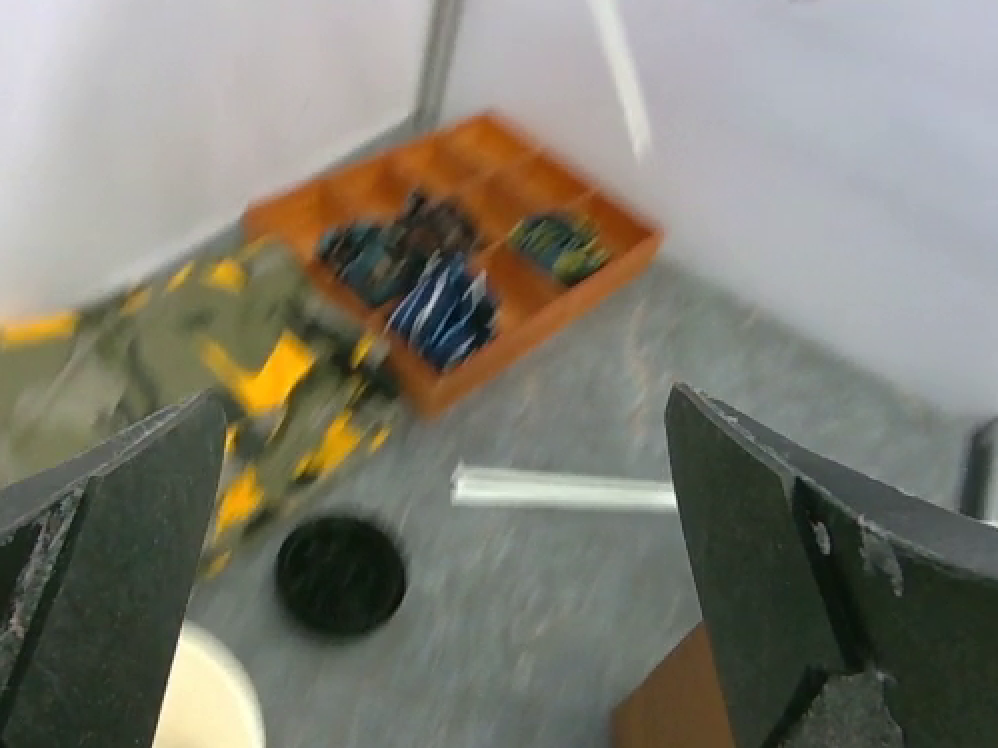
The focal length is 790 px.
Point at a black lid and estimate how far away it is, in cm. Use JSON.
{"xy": [341, 567], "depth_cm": 54.1}
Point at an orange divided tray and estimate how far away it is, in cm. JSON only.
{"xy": [477, 163], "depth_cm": 85.5}
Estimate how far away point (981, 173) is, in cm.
69.4
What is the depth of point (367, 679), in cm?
50.3
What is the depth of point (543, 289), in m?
0.74
